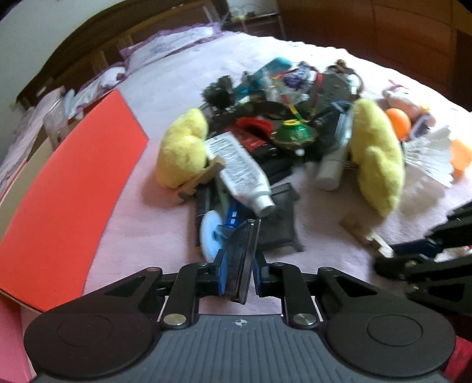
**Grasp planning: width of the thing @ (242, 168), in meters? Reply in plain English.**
In reality, the thing @ (242, 168) is 0.039 m wide.

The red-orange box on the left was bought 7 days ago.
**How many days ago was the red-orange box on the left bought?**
The red-orange box was bought 7 days ago.

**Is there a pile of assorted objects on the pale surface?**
Yes, there is.

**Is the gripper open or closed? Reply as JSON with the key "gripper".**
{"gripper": "closed"}

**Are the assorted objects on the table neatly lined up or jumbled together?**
Jumbled together

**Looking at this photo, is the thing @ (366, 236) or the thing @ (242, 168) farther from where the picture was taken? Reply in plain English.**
Given the thing @ (366, 236) and the thing @ (242, 168), the farther one from the lens is the thing @ (242, 168).

